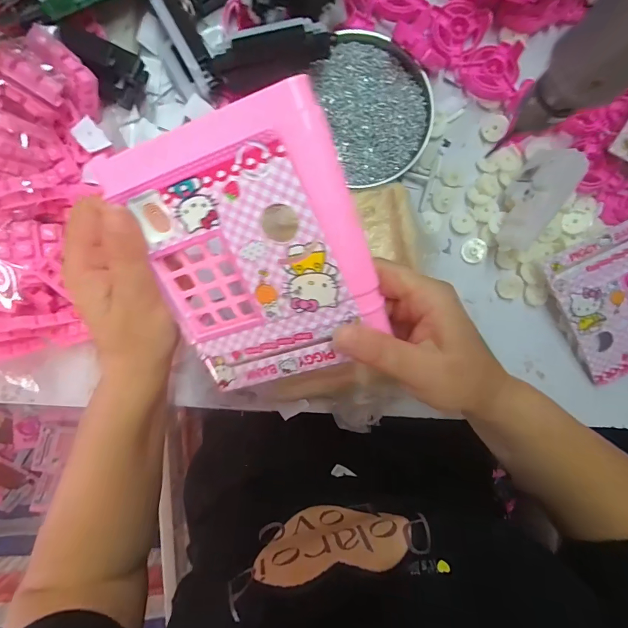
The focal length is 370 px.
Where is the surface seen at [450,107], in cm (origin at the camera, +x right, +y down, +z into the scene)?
(13.1, -19.9, 36.0)

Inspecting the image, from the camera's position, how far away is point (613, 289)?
34.4cm

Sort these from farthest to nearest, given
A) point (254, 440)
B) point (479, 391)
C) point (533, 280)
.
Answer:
point (254, 440), point (533, 280), point (479, 391)

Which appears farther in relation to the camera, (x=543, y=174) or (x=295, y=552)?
(x=543, y=174)

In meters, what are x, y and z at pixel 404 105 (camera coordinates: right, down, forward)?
(0.083, -0.190, 0.342)

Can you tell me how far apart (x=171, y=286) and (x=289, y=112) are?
123mm

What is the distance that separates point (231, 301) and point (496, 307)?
0.880 feet

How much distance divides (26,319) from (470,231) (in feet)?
1.255

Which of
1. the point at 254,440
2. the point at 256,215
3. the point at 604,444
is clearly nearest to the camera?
the point at 256,215

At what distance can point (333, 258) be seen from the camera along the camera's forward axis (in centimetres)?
21.3

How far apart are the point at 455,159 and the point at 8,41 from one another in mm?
372

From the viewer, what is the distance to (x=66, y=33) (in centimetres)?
32.3

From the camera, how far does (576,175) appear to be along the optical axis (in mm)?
333

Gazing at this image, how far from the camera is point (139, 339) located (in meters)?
0.227

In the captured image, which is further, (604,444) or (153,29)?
(153,29)

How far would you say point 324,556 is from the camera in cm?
23.0

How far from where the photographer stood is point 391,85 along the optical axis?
1.129ft

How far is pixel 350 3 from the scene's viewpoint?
33.5 cm

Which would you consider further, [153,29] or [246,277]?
[153,29]

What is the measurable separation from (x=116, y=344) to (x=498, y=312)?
33.6cm

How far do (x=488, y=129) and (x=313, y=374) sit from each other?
289 millimetres

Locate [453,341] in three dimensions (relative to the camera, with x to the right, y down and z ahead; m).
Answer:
(0.082, 0.016, 0.220)

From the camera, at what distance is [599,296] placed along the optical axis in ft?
1.136
